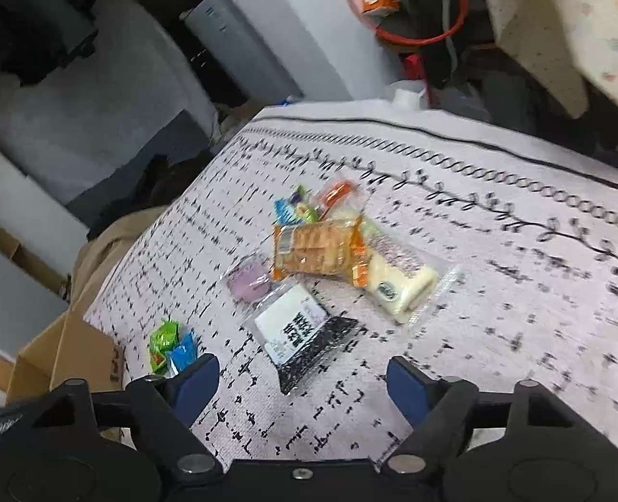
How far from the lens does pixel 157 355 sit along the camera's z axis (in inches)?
13.06

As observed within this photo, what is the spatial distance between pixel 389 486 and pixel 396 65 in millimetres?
1038

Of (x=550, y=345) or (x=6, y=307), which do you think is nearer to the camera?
(x=550, y=345)

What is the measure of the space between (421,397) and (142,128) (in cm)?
204.4

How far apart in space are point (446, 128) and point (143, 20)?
76.73 inches

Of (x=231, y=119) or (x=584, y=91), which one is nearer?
(x=584, y=91)

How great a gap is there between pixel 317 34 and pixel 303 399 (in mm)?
829

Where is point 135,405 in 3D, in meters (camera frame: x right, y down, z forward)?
(-0.042, 0.037, 0.073)

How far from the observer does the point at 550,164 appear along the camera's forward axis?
225 millimetres

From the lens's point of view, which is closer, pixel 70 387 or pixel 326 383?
pixel 70 387

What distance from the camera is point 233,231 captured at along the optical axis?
41.8 cm

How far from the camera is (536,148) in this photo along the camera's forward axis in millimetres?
245

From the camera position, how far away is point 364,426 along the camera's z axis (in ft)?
0.640

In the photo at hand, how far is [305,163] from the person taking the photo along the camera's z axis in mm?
411

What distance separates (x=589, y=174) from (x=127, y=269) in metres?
0.610

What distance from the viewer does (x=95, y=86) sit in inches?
59.13

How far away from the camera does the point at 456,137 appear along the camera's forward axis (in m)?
0.294

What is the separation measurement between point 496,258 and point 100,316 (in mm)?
539

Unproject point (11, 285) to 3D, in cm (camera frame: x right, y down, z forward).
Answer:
(-124.5, 11.9, 110.6)

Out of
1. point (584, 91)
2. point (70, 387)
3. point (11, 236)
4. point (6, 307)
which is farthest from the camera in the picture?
point (11, 236)

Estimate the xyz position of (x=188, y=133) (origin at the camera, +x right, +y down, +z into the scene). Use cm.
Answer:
(-66.9, -66.7, 184.6)

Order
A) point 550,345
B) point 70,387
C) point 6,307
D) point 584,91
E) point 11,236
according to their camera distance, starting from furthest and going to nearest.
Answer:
point 11,236 > point 6,307 > point 584,91 > point 550,345 > point 70,387

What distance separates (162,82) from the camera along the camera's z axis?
67.24 inches
